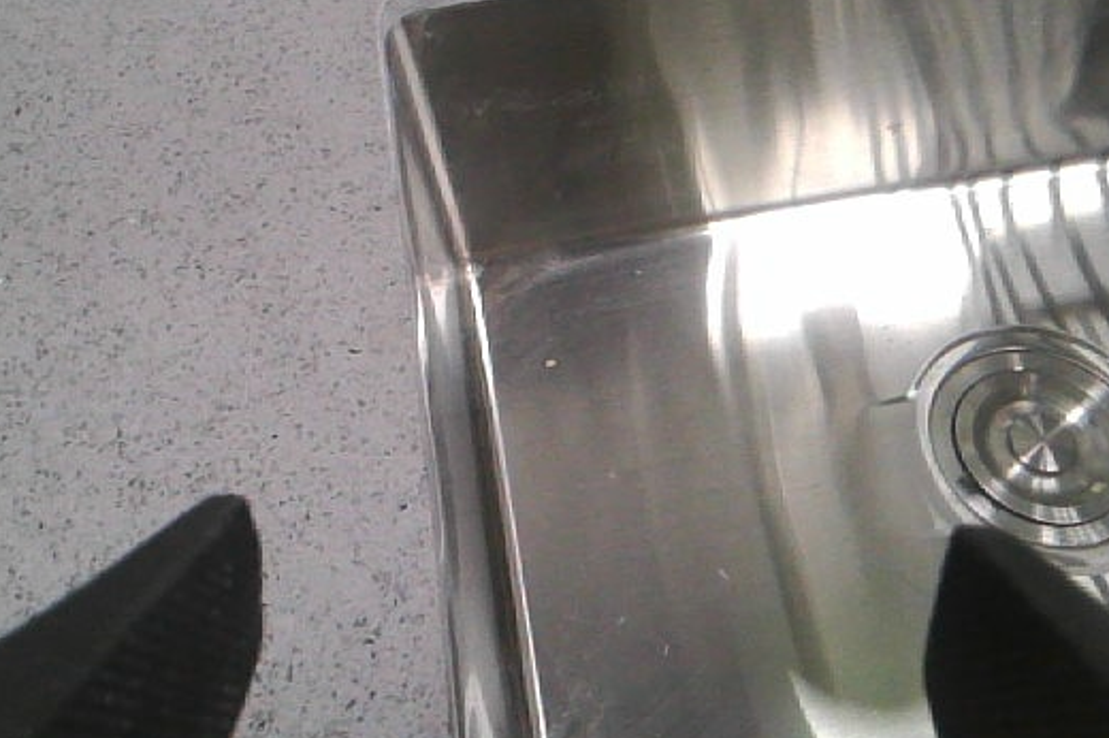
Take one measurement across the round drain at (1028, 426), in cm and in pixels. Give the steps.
Physical size ≈ 11.5 cm
Edge pixels: (983, 335), (1089, 547)
Apparent size = √((1089 - 983)² + (547 - 335)²) = 237 px
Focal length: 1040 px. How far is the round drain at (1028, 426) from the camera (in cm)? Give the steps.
Distance = focal length × physical size / apparent size = 1040 × 11.5 / 237 = 50.5 cm
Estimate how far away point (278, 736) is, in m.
0.288
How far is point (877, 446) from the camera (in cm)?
52.6
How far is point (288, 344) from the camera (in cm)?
35.2
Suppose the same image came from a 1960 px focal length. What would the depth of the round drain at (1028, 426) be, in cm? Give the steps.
Distance = focal length × physical size / apparent size = 1960 × 11.5 / 237 = 95.1 cm
